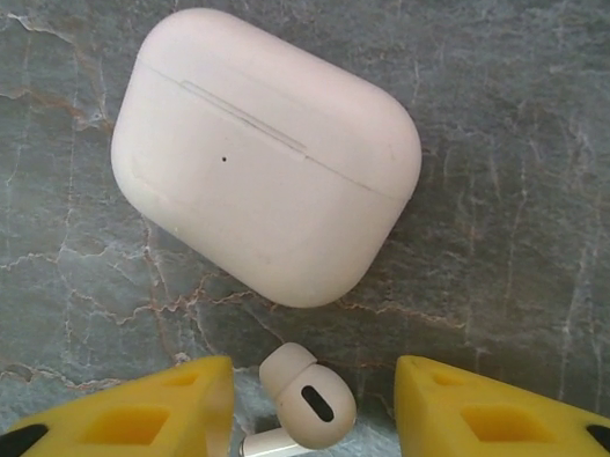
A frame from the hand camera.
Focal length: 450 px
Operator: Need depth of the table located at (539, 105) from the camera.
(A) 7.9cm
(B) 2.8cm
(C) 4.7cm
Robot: A
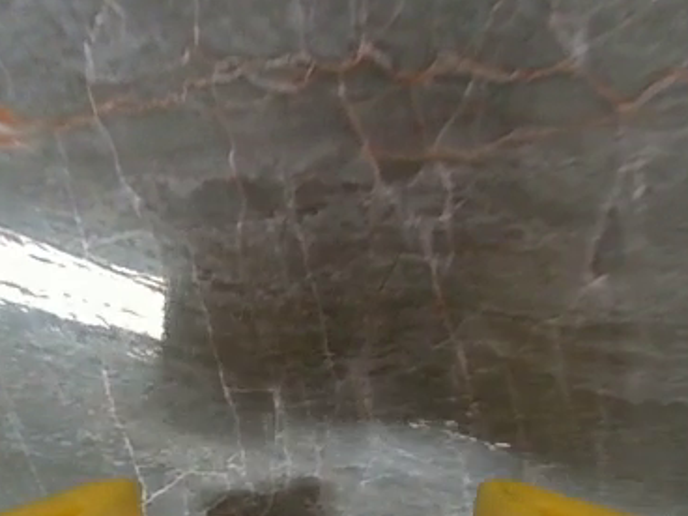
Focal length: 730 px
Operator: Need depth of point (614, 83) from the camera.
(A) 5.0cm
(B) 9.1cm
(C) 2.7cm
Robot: B
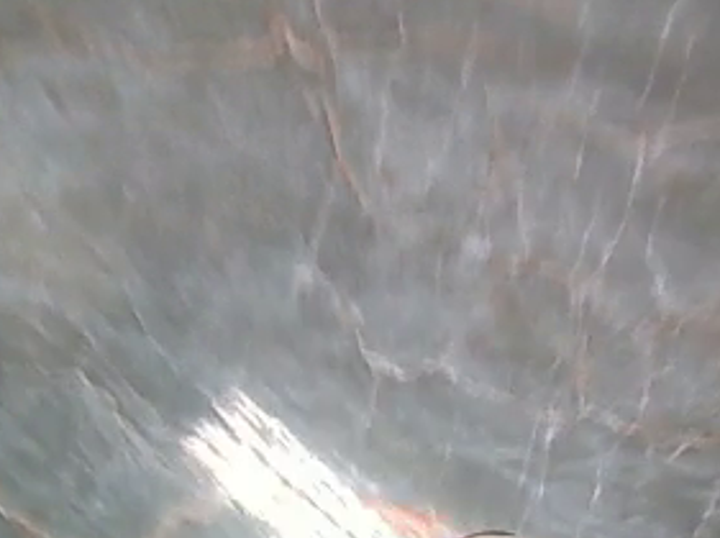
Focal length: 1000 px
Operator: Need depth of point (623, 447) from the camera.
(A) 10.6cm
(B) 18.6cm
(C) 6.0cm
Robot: B
